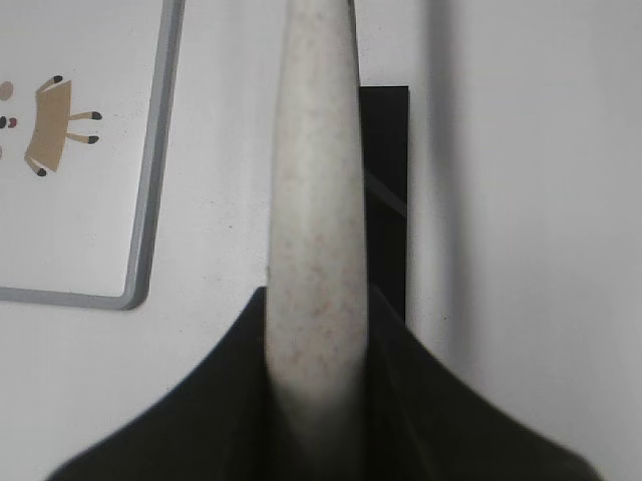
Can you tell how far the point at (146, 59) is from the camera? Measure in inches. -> The depth is 12.6 in.
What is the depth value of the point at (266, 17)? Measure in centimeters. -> 32.1 cm from the camera.
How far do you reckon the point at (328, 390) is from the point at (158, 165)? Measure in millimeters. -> I get 261 mm.
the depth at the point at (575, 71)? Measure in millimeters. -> Maybe 297 mm.
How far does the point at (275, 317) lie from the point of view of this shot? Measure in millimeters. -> I'd say 89 mm.
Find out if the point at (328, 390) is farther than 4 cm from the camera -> yes
